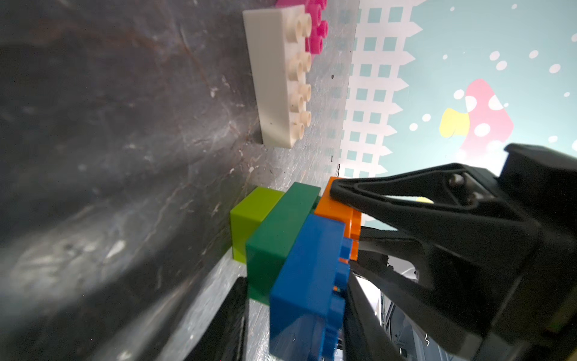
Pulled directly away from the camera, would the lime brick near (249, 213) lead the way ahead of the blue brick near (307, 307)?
Yes
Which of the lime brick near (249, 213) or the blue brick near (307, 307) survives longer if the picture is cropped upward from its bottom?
The lime brick
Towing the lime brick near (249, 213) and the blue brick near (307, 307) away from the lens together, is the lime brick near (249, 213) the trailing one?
No
